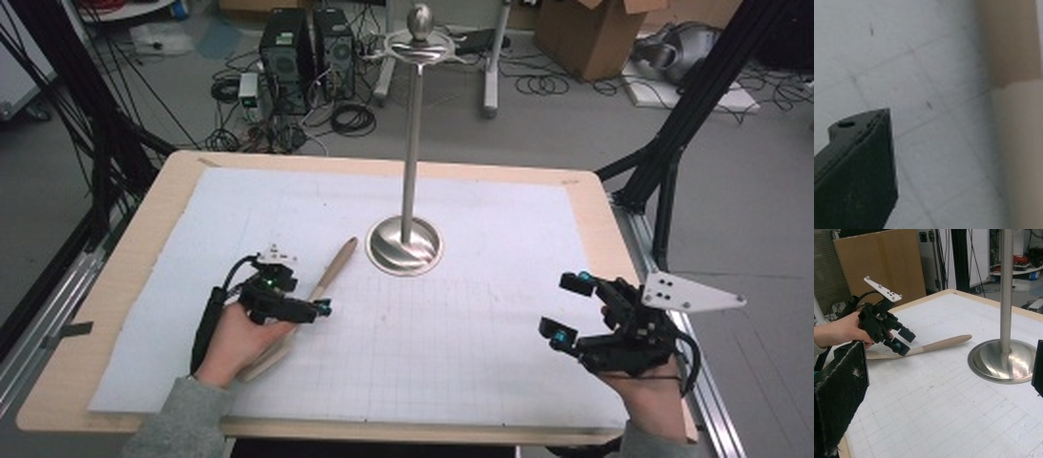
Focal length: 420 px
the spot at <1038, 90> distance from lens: 13 cm
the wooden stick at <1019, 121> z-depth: 13 cm
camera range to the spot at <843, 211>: 8 cm
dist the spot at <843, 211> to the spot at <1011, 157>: 6 cm
